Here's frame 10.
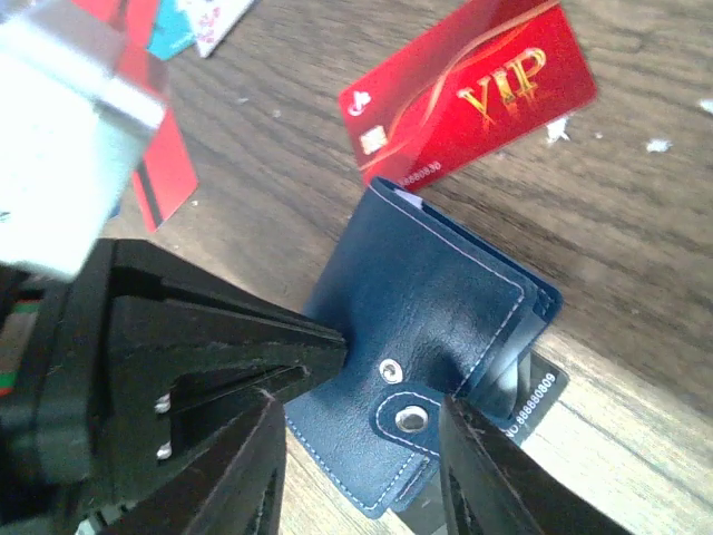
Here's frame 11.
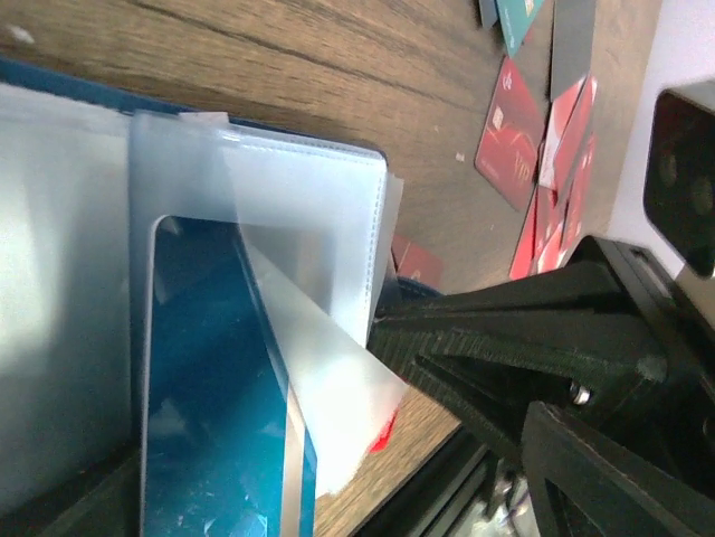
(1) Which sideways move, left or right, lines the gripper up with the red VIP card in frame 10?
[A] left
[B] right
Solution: B
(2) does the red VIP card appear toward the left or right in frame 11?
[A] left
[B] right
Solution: B
